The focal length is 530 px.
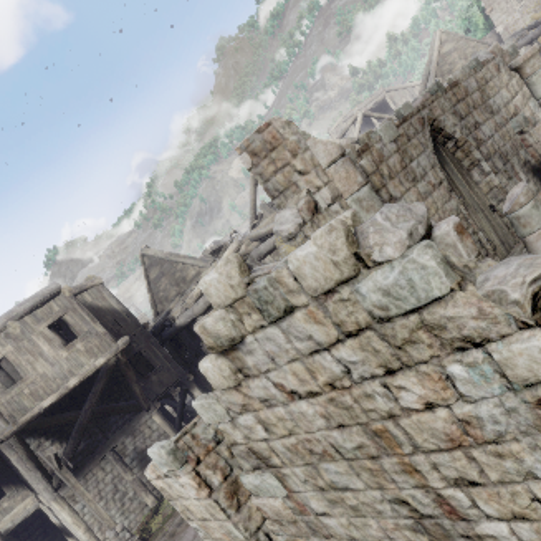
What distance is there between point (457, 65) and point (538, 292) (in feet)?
132

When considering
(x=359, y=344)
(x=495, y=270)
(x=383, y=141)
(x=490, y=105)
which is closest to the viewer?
(x=495, y=270)

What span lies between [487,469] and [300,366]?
1.82 m

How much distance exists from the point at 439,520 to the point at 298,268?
9.27 ft

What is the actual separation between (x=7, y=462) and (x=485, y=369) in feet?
67.0

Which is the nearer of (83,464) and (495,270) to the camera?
(495,270)

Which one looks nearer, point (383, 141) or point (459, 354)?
point (459, 354)

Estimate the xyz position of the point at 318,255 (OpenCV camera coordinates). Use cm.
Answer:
(35, -8, 401)

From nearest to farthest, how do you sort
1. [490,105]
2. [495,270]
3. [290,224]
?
[495,270]
[290,224]
[490,105]

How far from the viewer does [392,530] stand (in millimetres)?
5296

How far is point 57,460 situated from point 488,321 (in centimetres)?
1597

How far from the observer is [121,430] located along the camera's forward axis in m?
19.9

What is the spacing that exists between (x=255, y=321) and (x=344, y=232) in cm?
142

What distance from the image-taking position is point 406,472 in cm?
470

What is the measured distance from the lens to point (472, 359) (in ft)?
12.1

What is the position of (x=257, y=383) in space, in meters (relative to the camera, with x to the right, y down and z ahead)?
(-0.14, 1.19, 5.42)

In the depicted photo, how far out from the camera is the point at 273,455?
5.98 meters

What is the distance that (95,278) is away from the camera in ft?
72.9

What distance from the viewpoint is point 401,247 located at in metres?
3.70

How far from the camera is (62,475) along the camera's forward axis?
1621 cm

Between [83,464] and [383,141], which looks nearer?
[383,141]

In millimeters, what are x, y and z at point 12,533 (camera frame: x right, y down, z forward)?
(-10959, 11069, 20599)

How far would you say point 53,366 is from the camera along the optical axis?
1774 centimetres
